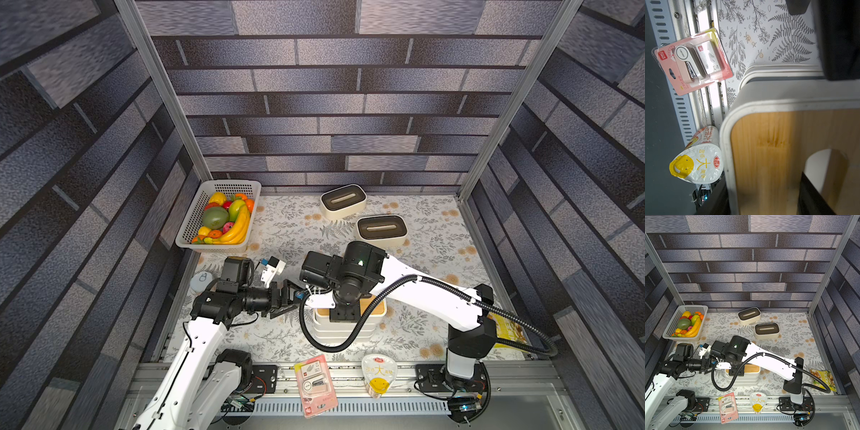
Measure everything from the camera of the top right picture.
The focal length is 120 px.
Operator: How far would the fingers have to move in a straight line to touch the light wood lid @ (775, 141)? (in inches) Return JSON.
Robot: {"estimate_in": 1.8}
